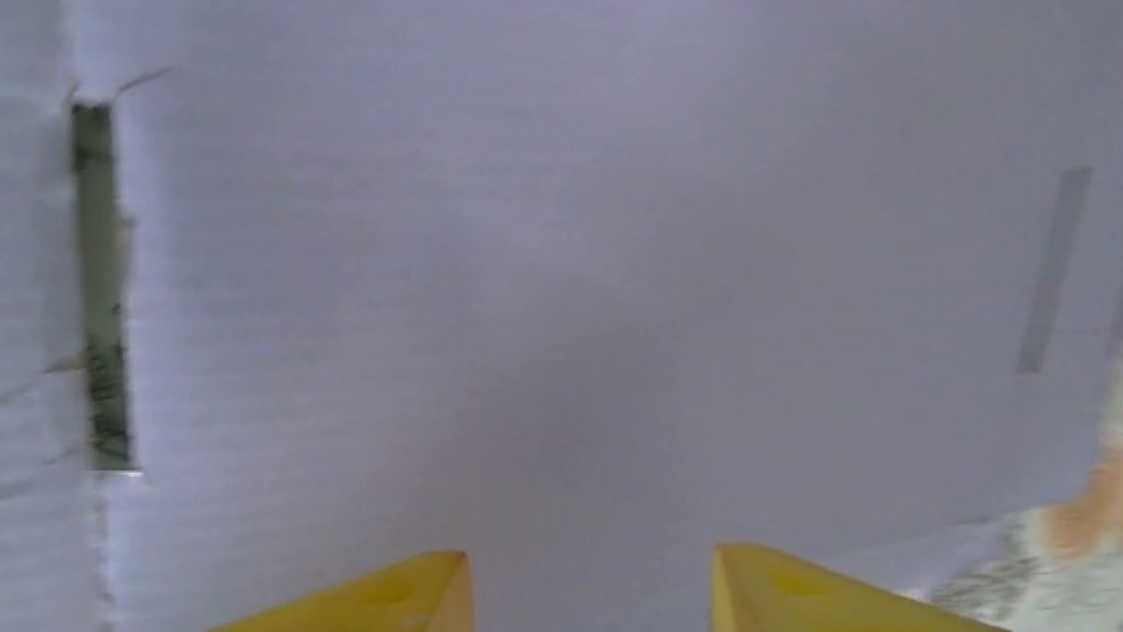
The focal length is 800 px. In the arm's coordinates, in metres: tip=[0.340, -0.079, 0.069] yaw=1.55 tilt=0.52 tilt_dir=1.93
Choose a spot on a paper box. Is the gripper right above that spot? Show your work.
Paper box: pixel (626, 187)
Going straight down, the gripper lands at: (440, 414)
Error right in the picture: about 0.038 m
Error up in the picture: about 0.038 m
Picture right, in the arm's axes = (cos(yaw), sin(yaw)) = (cos(1.55), sin(1.55)) = (0.021, 1.000)
Picture up, in the arm's axes = (-sin(yaw), cos(yaw)) = (-1.000, 0.021)
Move = error right * picture right + error up * picture up = 0.038 * (0.021, 1.000) + 0.038 * (-1.000, 0.021) = (-0.037, 0.039) m
New position = tip + move = (0.340, -0.079) + (-0.037, 0.039) = (0.303, -0.040) m
Length of the move = sqrt((-0.037)^2 + 0.039^2) = 0.054 m
Lined up (within 0.02 m)? 0.054 >= 0.02, so no
